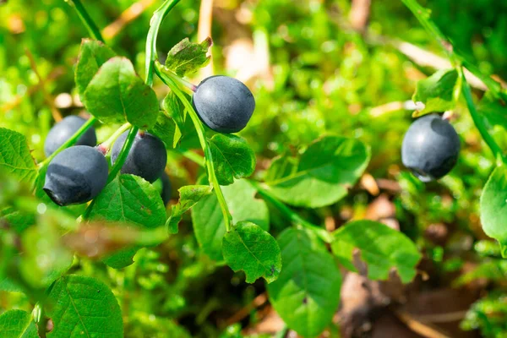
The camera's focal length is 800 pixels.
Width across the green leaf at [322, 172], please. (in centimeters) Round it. 1 cm
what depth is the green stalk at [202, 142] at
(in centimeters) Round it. 9 cm
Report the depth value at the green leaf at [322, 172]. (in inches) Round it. 4 in
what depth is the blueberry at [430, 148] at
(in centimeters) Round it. 11 cm
